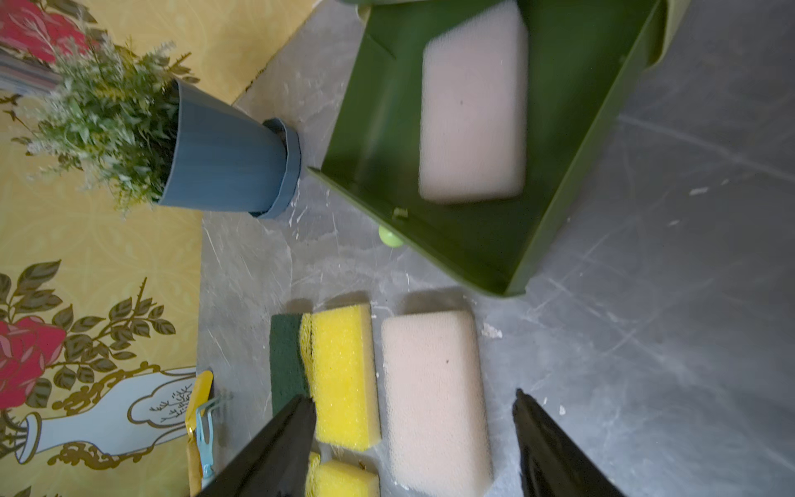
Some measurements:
**Find the distance between the potted plant and the camera. Give it in millimetres. No need to be exact. Just the number.**
293

**Can you tell me the distance from the gripper's fingers to the pale sponge at (437, 435) (millimetres)? No need to be exact. Just the number.**
124

**Relative to the gripper, how far over to the left or right is the potted plant (millimetres)? No need to be exact.**
267 to the left

**Up or down, in the image from the gripper's camera, to point the fingers at the potted plant?**
up

